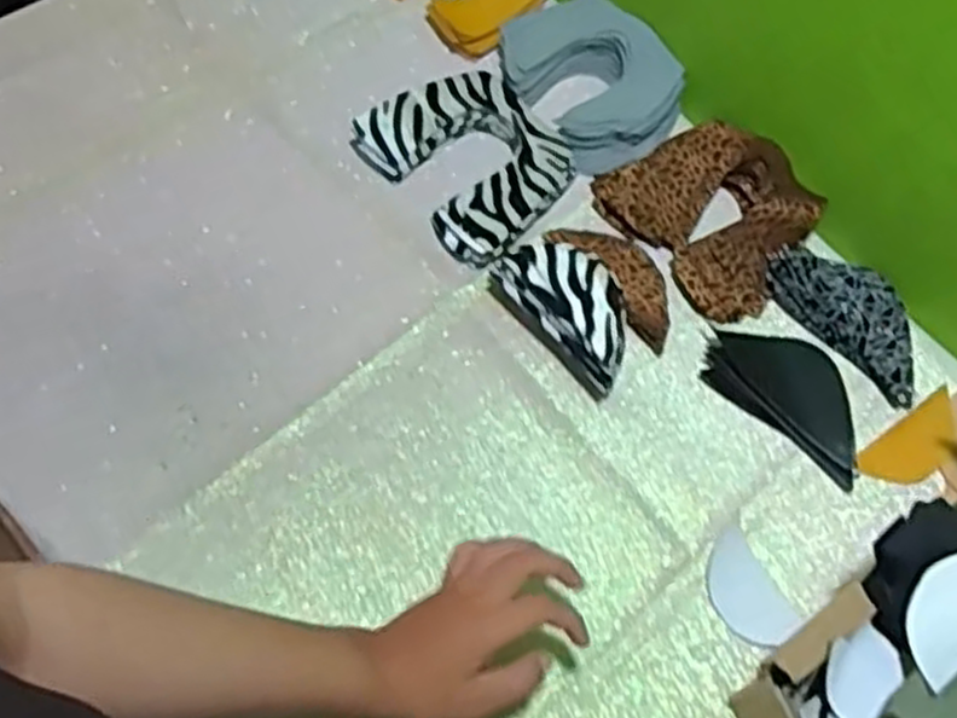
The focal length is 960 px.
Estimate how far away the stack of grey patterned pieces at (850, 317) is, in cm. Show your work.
Edges: (768, 262), (915, 391)
True span ≈ 15.5 cm
Apparent span = √((915 - 768)² + (391 - 262)²) = 196 px
Depth = focal length × true span / apparent span = 960 × 15.5 / 196 = 75.9 cm
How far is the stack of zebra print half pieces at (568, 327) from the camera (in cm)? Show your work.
Edges: (501, 258), (618, 378)
True span ≈ 12.4 cm
Apparent span = √((618 - 501)² + (378 - 258)²) = 168 px
Depth = focal length × true span / apparent span = 960 × 12.4 / 168 = 70.9 cm
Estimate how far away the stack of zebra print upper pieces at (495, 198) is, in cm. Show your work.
Edges: (387, 99), (519, 242)
True span ≈ 15.7 cm
Apparent span = √((519 - 387)² + (242 - 99)²) = 195 px
Depth = focal length × true span / apparent span = 960 × 15.7 / 195 = 77.3 cm
